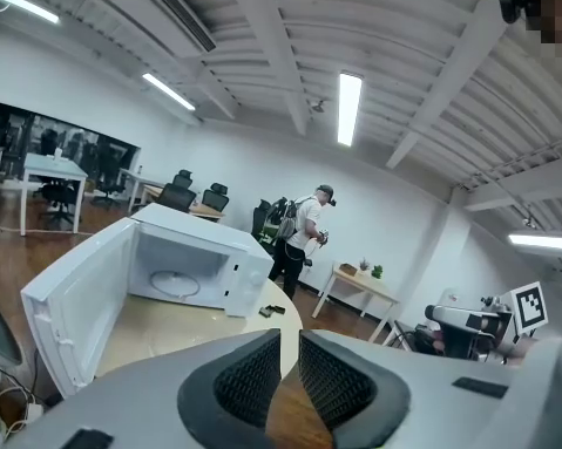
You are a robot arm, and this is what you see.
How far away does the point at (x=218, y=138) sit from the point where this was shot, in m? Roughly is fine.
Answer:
3.89
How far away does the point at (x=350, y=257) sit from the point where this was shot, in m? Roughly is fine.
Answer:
3.04
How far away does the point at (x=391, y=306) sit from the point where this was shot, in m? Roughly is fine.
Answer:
1.94
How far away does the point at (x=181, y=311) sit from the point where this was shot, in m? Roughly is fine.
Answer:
0.51
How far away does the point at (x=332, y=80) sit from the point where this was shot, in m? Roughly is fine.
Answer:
1.98
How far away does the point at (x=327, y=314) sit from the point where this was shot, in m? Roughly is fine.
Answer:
2.53
